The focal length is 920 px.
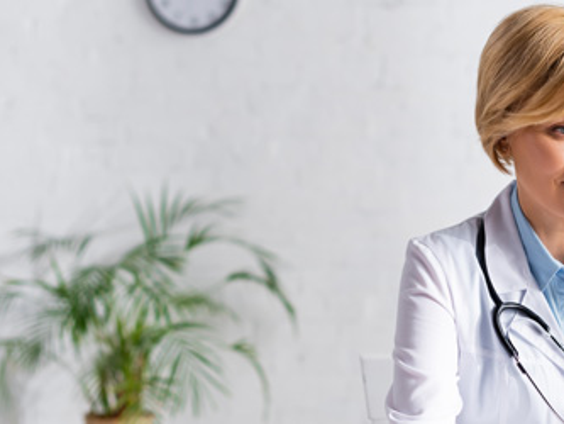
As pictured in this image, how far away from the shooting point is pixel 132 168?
2.65 metres

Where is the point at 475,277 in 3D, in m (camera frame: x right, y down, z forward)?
(0.22, 0.08, 1.05)

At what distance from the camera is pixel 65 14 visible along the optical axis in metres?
2.67

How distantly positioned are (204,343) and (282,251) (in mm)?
337

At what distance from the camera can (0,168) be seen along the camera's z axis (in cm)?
270

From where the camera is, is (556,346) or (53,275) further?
(53,275)

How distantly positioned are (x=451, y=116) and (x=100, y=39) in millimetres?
1011

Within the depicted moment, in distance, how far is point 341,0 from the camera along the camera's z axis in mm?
2561

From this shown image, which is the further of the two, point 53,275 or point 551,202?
point 53,275

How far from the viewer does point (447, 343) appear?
997mm

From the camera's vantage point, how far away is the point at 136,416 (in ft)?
7.99

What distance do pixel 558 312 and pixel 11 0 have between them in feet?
6.85

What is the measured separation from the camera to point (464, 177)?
251 cm

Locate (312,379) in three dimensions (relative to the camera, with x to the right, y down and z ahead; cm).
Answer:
(9, 48, 262)

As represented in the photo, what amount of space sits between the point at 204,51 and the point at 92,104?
35 cm

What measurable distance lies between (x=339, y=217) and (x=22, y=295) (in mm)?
910

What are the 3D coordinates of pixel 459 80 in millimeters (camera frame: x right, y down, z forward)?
(495, -366, 2520)

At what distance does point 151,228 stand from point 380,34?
829mm

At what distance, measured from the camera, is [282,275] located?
103 inches

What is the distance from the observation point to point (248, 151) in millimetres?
2601

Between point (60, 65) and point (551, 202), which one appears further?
point (60, 65)
